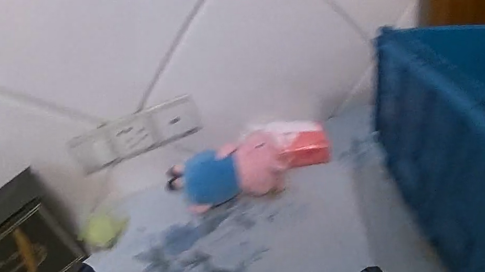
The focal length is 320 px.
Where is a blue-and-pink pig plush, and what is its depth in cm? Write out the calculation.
Position in the image: (230, 175)
Endpoints: (184, 192), (282, 155)
Apparent span = √((282 - 184)² + (192 - 155)²) = 105 px
Actual span ≈ 19.3 cm
Distance from the camera = focal length × actual span / apparent span = 320 × 19.3 / 105 = 58.8 cm
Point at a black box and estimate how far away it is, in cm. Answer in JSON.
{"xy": [6, 256], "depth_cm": 45.1}
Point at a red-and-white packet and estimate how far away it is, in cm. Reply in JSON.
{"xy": [300, 143], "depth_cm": 63.5}
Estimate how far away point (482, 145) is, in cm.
24.7
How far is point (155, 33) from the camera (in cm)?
51.4
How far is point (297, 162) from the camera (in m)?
0.651
